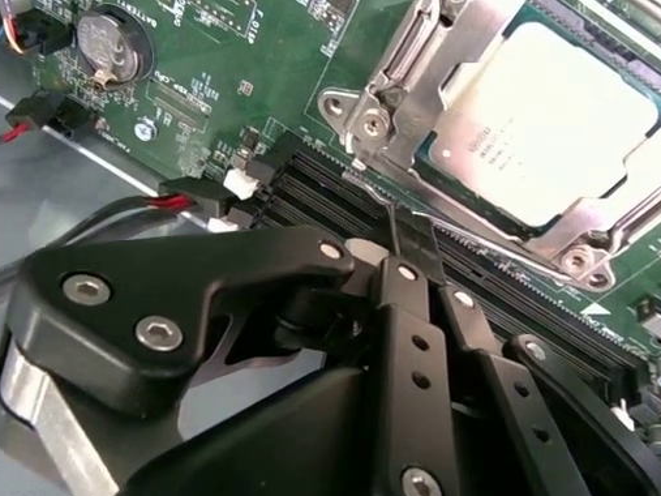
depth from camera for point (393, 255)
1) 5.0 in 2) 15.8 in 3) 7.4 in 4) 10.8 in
1
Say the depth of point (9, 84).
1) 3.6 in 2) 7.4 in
2
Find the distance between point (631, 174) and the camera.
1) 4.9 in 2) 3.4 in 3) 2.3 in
1
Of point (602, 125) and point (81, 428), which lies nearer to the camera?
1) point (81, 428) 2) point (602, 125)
1
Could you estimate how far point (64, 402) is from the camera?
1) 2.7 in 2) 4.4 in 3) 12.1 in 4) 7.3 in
1
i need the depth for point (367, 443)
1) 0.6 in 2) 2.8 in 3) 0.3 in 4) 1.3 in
2
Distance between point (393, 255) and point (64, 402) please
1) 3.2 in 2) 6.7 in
1
